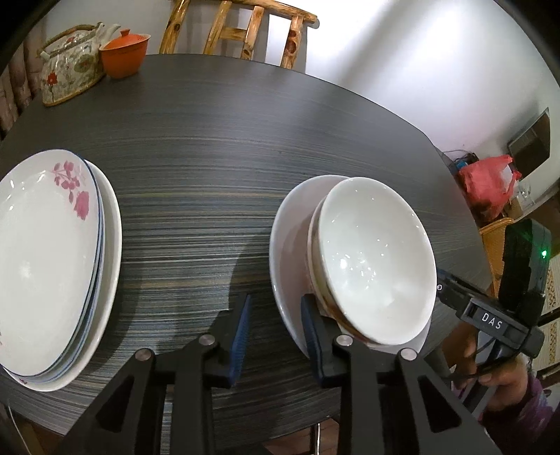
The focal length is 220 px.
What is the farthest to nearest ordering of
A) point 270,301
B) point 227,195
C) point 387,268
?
point 227,195, point 270,301, point 387,268

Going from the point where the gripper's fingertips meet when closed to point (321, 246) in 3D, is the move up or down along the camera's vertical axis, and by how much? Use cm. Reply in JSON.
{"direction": "up", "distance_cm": 3.2}

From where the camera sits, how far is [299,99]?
304 mm

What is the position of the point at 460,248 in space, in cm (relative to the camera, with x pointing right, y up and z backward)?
(37.7, -1.3, -32.3)

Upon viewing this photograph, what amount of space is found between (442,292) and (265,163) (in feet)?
0.662

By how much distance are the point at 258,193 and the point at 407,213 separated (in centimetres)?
12.8

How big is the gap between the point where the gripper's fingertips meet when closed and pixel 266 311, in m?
0.027

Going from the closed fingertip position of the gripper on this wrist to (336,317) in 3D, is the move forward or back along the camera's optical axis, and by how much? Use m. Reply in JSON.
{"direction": "back", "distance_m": 0.034}

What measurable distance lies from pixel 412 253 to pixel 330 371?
0.375 feet

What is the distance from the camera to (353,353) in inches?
2.65

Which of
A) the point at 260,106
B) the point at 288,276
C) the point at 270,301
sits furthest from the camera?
the point at 260,106

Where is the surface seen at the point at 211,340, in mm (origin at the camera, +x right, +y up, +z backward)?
(-26, -38, -75)

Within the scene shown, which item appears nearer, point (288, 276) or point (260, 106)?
point (288, 276)

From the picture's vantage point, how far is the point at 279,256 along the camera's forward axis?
107 millimetres

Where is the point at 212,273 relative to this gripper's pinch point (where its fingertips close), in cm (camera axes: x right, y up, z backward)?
(-4.6, 1.2, -1.8)

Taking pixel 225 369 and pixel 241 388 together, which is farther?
pixel 241 388

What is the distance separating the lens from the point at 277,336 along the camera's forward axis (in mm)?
145

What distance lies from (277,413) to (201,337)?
10.1 cm

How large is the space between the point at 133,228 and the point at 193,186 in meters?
0.063

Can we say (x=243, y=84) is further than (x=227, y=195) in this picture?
Yes

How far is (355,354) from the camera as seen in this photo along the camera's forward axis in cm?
6.7

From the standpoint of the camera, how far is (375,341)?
93 millimetres

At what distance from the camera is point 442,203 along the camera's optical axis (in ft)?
1.185

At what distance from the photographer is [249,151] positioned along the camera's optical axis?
0.210 metres

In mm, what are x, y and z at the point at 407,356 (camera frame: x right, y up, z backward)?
(50, -43, -62)

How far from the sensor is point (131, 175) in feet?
0.500

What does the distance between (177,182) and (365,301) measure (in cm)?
17.0
